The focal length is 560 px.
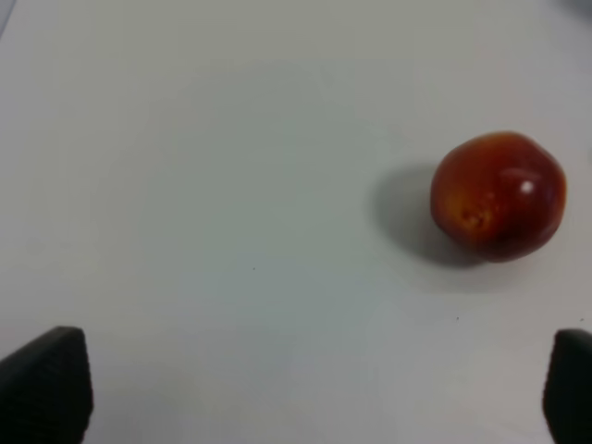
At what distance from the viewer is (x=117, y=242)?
0.37 metres

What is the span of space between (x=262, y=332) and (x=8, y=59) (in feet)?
0.99

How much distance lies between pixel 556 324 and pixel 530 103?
0.557ft

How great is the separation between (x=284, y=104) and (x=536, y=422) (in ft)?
0.88

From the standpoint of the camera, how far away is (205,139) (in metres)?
0.41

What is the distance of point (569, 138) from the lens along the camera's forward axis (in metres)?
0.40

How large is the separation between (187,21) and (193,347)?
273mm

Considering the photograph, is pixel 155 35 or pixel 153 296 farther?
pixel 155 35

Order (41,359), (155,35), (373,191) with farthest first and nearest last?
(155,35), (373,191), (41,359)

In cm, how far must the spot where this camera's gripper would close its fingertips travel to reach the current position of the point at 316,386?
20.9

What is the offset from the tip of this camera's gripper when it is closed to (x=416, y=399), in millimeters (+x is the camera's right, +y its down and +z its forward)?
(62, 68, 195)

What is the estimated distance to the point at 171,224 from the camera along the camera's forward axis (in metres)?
0.37

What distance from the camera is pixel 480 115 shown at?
1.356ft

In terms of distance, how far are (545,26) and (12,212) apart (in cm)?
42.4

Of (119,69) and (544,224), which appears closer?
(544,224)

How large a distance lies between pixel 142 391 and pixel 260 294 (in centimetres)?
8.7

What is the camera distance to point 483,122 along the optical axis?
41.0 cm

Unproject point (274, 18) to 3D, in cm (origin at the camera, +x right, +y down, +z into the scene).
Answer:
(-2.2, -17.0, 46.4)

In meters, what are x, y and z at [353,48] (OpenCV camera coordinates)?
(0.042, -0.140, 0.446)

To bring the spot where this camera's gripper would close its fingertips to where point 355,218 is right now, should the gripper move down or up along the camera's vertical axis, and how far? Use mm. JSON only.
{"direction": "up", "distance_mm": 35}

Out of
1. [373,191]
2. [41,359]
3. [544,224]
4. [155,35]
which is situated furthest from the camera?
[155,35]

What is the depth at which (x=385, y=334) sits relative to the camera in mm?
337

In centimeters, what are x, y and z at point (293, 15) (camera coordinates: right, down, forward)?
(-0.6, -17.3, 46.6)

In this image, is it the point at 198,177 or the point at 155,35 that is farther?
the point at 155,35

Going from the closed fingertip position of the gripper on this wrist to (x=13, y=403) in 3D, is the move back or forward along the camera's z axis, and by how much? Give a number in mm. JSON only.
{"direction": "back", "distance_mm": 31}

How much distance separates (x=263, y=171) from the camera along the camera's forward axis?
0.39 metres

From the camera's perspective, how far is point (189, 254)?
14.25 inches
